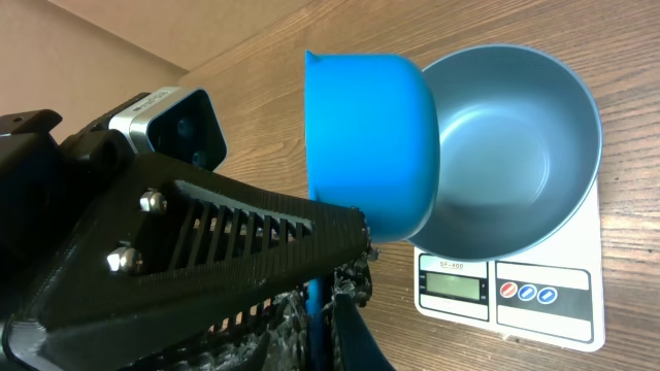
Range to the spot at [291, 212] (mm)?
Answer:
101 mm.
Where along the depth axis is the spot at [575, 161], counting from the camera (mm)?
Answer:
245 mm.
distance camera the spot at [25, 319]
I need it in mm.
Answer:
65 mm.
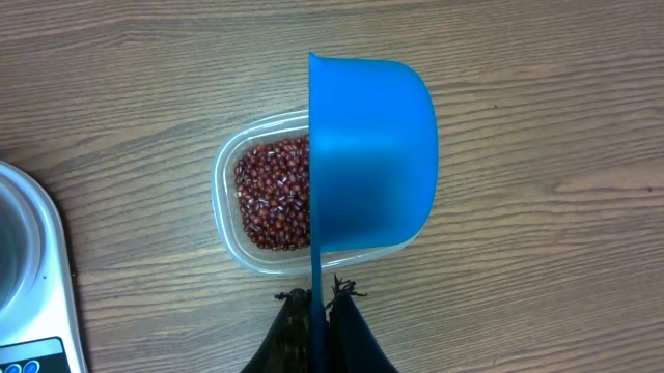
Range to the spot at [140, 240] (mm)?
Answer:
306 mm.
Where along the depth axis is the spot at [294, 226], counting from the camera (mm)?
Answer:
274 mm.
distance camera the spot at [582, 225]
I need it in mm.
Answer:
353 mm.
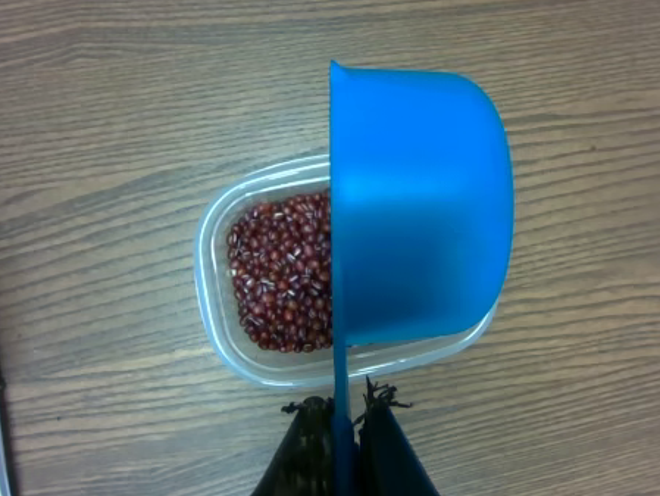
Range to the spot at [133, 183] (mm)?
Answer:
321 mm.
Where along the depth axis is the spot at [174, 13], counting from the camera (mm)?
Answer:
325 mm.
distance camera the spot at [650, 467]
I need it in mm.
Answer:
331 mm.
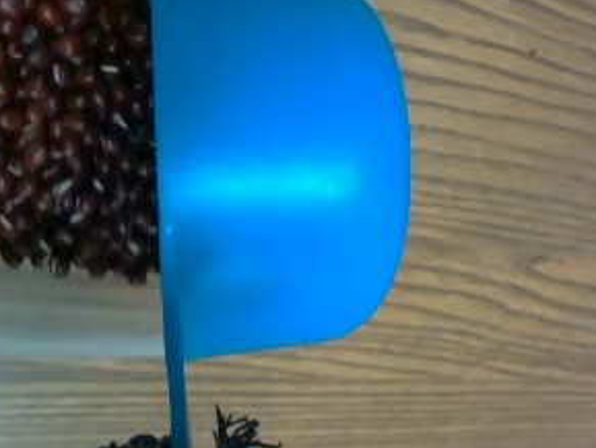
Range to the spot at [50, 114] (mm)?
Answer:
170 mm.
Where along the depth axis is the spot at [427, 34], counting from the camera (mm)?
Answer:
271 mm.
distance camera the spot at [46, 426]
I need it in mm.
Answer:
259 mm.
